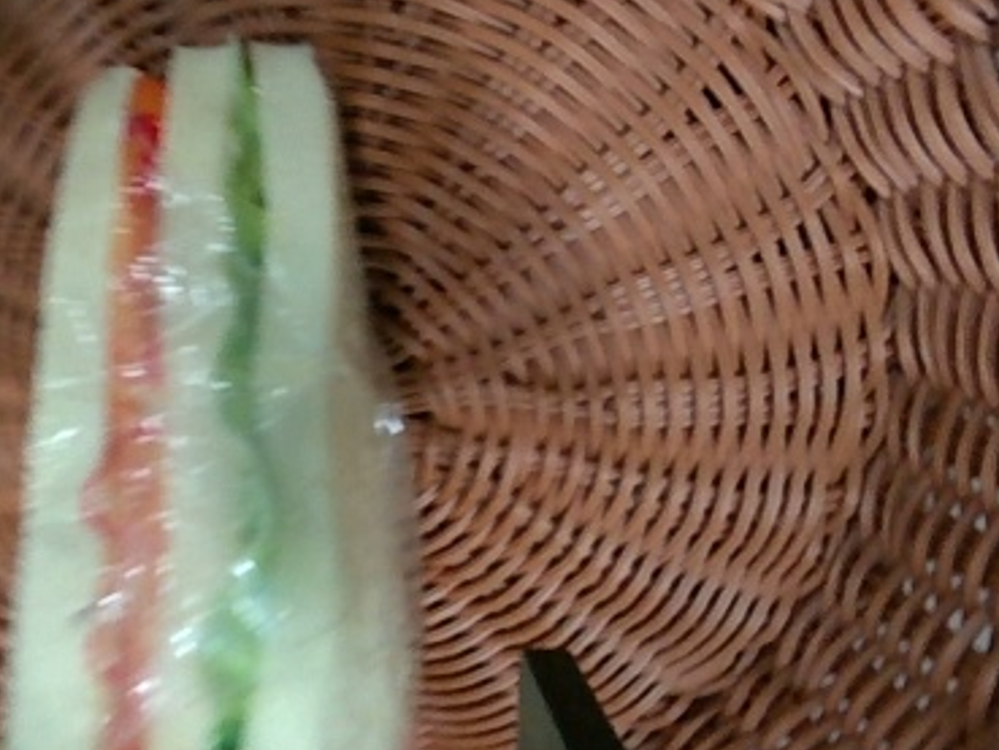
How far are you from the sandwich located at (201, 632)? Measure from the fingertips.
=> Looks like 1.7 cm.
